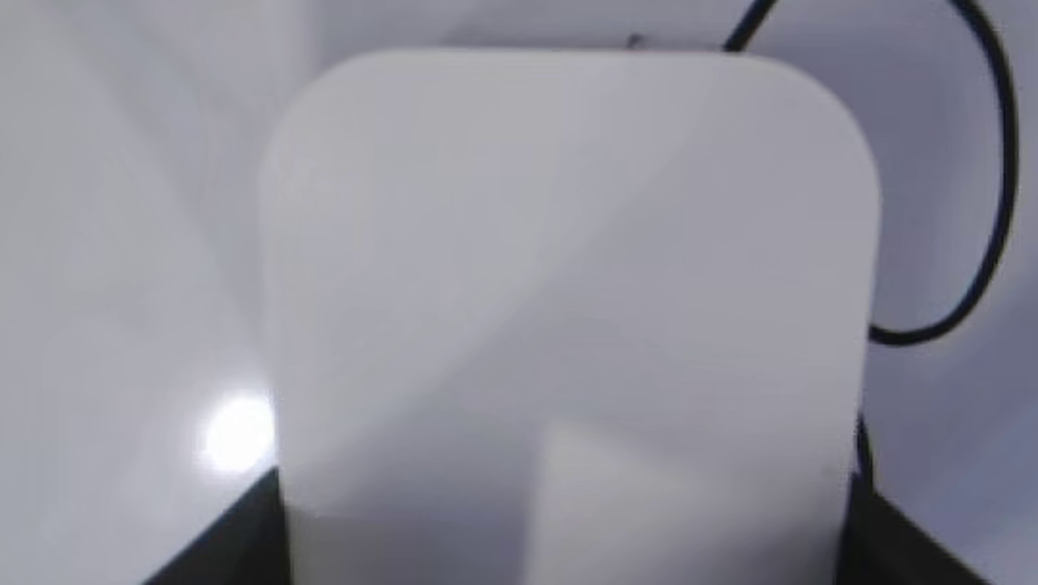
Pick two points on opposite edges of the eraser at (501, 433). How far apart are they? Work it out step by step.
Physical span ≈ 6.2 cm
Endpoints: (277, 433), (854, 433)
Apparent span = 854 - 277 = 577 px
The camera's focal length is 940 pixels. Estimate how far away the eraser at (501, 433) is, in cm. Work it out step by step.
Depth = focal length · physical span / apparent span = 940 · 6.2 / 577 = 10.1 cm
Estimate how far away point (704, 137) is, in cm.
9.5
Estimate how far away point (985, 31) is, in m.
0.11
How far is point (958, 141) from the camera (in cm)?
11.9
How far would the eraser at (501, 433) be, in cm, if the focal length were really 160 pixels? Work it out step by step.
Depth = focal length · physical span / apparent span = 160 · 6.2 / 577 = 1.7 cm
